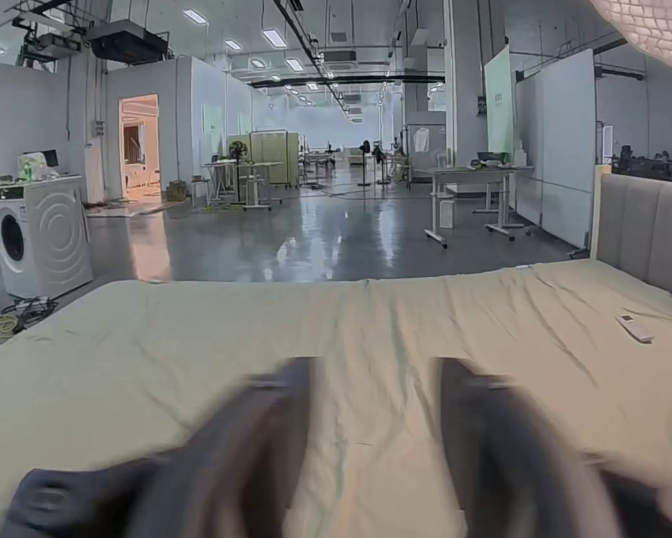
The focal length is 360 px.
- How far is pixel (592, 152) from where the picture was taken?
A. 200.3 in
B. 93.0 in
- B
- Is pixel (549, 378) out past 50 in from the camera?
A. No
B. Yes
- A
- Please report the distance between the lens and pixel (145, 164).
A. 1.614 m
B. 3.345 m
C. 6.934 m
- C
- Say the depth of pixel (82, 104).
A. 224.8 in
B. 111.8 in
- A
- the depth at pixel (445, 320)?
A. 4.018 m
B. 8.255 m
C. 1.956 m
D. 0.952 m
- D
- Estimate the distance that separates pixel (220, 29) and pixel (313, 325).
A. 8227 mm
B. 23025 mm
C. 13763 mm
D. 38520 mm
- A
